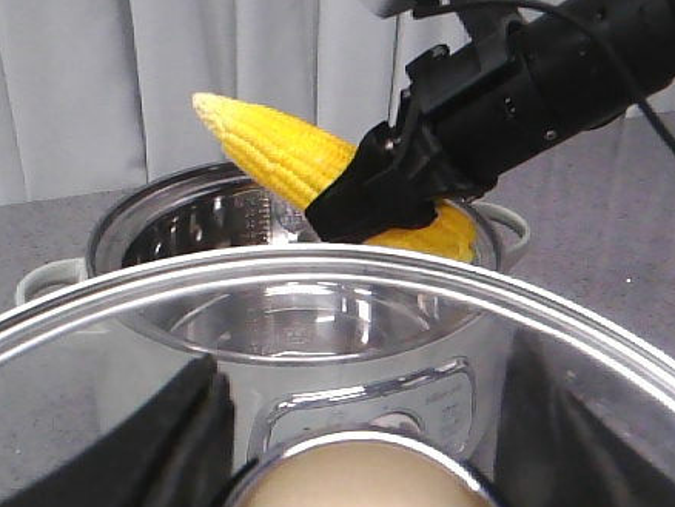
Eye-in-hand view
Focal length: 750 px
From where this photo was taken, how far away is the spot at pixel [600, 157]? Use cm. 92.5
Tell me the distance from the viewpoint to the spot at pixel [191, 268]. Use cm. 18.2
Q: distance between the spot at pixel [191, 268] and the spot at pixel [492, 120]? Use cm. 19.9
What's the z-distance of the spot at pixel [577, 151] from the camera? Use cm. 93.7
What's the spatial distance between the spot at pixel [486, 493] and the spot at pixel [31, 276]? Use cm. 37.4
